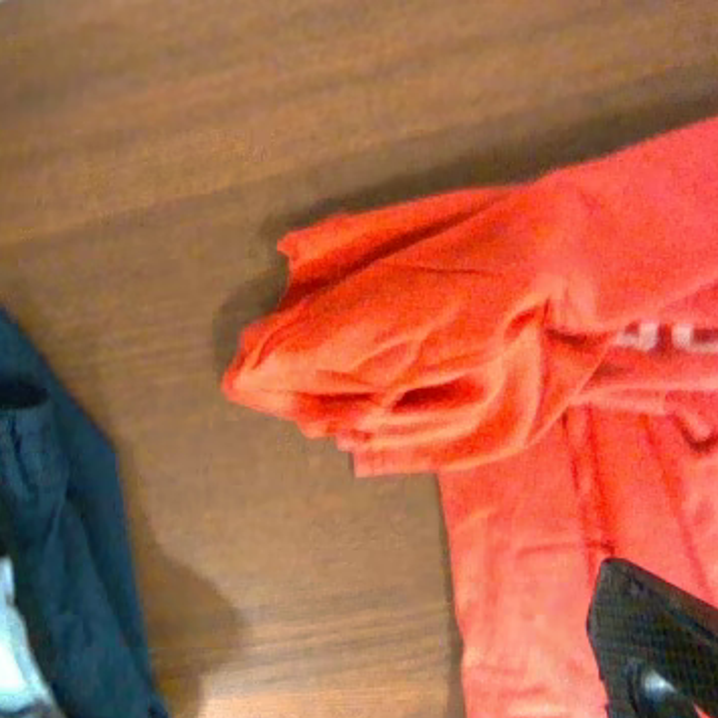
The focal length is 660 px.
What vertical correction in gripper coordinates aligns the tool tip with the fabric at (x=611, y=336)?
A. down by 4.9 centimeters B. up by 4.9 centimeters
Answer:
A
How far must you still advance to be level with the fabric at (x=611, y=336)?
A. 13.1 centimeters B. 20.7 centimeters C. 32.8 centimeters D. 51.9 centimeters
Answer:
B
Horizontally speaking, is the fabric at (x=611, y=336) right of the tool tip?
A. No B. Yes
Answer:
B
